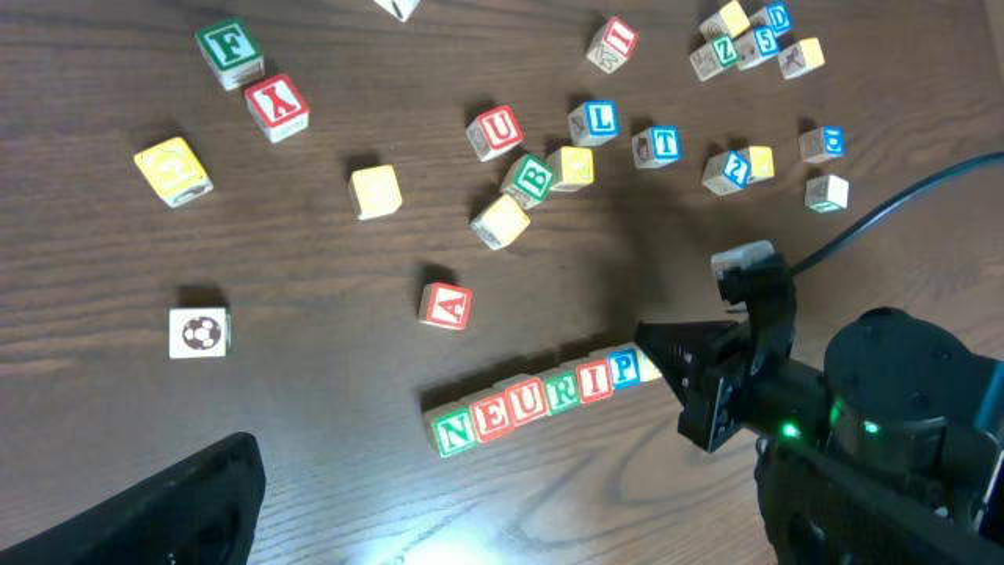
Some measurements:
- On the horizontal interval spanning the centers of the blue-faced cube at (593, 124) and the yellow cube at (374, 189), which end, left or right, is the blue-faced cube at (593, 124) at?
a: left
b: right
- b
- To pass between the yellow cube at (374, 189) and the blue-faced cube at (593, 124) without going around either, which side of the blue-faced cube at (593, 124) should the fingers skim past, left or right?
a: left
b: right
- a
